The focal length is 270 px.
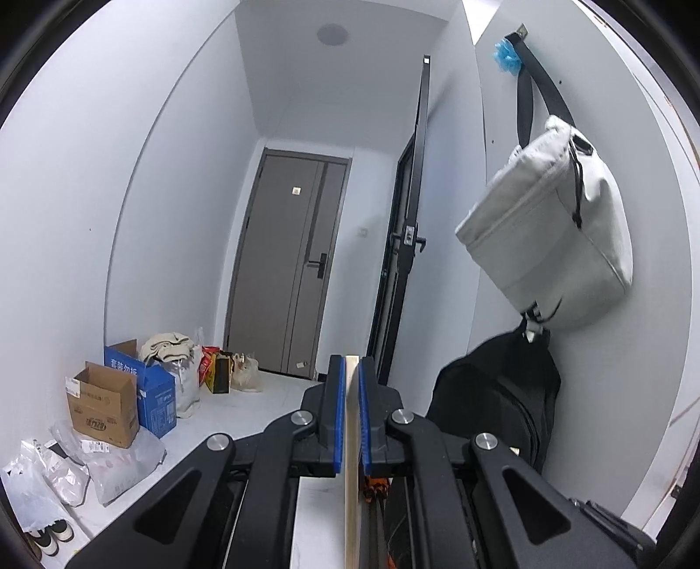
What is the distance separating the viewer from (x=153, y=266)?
3.676ft

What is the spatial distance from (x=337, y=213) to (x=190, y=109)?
150.4 centimetres

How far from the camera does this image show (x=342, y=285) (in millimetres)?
2278

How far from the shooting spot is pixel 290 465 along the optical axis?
2.37 inches

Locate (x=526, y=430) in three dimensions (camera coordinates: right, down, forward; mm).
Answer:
(206, 152, 236)

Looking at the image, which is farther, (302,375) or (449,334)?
(302,375)

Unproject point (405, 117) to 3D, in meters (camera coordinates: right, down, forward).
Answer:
(0.530, -1.704, 2.078)

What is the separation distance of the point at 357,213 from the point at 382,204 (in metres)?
0.238

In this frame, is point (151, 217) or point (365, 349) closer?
point (151, 217)

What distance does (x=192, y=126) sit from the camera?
108.5 centimetres

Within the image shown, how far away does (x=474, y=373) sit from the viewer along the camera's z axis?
1.128ft

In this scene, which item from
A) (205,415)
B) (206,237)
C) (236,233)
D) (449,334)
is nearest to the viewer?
(449,334)

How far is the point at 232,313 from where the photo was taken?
2.232 metres

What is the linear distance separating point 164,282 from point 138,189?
22.74 inches

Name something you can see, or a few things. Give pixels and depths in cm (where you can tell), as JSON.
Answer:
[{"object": "black backpack", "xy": [495, 407], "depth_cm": 28.0}, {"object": "grey bag", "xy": [551, 245], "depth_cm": 21.4}, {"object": "pale wooden chopstick", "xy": [351, 482]}, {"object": "grey door", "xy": [293, 289], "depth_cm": 226.1}]

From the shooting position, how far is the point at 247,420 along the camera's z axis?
1.302 meters

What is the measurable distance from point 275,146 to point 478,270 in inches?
91.83

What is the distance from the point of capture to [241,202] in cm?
215.3
